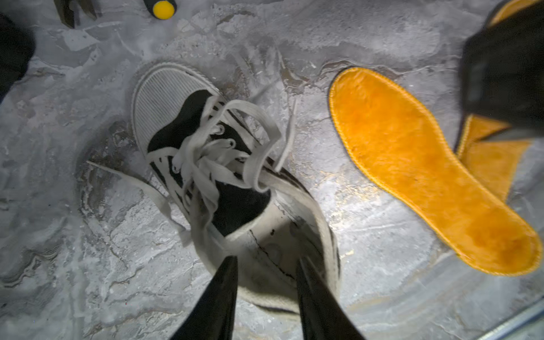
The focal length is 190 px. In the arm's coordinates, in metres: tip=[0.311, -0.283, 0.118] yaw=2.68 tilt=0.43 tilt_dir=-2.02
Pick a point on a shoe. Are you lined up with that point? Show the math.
Shoe: at (214, 143)
Going straight down, the gripper lands at: (268, 208)
Offset right in the picture ≈ -0.037 m
Offset up in the picture ≈ 0.061 m
Picture right, in the arm's axes = (cos(yaw), sin(yaw)) = (cos(2.68), sin(2.68)) = (-0.895, 0.445)
Picture up, in the arm's axes = (-sin(yaw), cos(yaw)) = (-0.445, -0.895)
Move = offset right × picture right + offset up × picture up = -0.037 × (-0.895, 0.445) + 0.061 × (-0.445, -0.895) = (0.006, -0.071) m
Goal = tip + move = (0.311, -0.283) + (0.006, -0.071) = (0.317, -0.354) m
Distance to move = √(0.006² + (-0.071)²) = 0.071 m
Lined up (within 0.02 m)? 0.071 ≥ 0.02, so no
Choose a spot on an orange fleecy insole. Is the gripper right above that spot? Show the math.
Orange fleecy insole: at (388, 129)
Going straight down, the gripper lands at: (268, 208)
Offset right in the picture ≈ 0.120 m
Offset up in the picture ≈ 0.077 m
Picture right, in the arm's axes = (cos(yaw), sin(yaw)) = (cos(2.68), sin(2.68)) = (-0.895, 0.445)
Picture up, in the arm's axes = (-sin(yaw), cos(yaw)) = (-0.445, -0.895)
Move = offset right × picture right + offset up × picture up = 0.120 × (-0.895, 0.445) + 0.077 × (-0.445, -0.895) = (-0.142, -0.016) m
Goal = tip + move = (0.311, -0.283) + (-0.142, -0.016) = (0.169, -0.299) m
Distance to move = √((-0.142)² + (-0.016)²) = 0.143 m
Lined up (within 0.02 m)? 0.143 ≥ 0.02, so no
